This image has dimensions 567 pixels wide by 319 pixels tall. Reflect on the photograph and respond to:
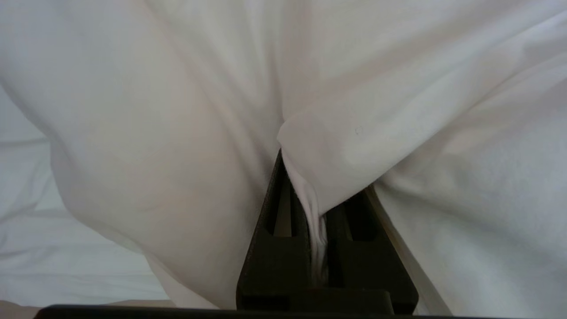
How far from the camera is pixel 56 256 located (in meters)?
0.236

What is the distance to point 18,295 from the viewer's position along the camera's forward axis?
0.268 meters

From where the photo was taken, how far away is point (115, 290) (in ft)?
0.844

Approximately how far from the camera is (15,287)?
261 mm

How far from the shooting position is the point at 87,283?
0.256 m

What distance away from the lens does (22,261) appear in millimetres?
237
